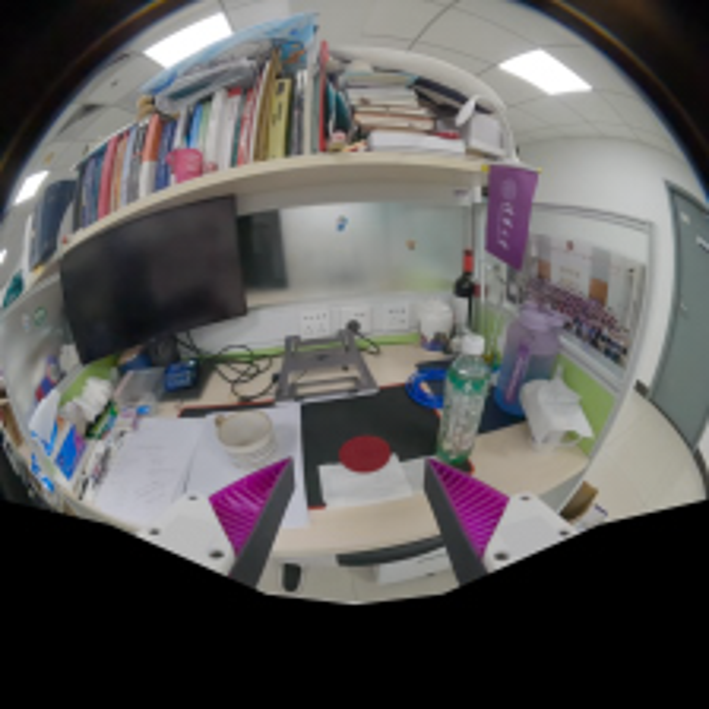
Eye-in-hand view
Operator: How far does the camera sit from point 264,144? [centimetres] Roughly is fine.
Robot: It's about 39 cm away.
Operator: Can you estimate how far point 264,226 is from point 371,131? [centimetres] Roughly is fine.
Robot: It comes to 37 cm.
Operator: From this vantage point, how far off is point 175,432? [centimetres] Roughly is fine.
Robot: Maybe 49 cm.
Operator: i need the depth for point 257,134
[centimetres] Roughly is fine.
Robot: About 36 cm.
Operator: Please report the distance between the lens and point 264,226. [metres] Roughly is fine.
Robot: 0.64 m from the camera.
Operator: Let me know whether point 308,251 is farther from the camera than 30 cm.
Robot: Yes.
